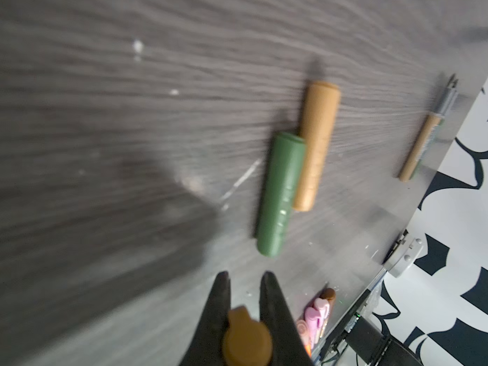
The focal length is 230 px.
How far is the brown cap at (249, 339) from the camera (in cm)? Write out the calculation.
True size ≈ 1.3 cm
Edges: (223, 339), (272, 339)
Size in the image = 272 − 223 = 49 px
Depth = focal length × true size ÷ size in the image = 230 × 1.3 ÷ 49 = 6.1 cm
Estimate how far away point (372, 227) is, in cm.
32.2
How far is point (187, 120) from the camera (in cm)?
6.7
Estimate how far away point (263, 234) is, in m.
0.107
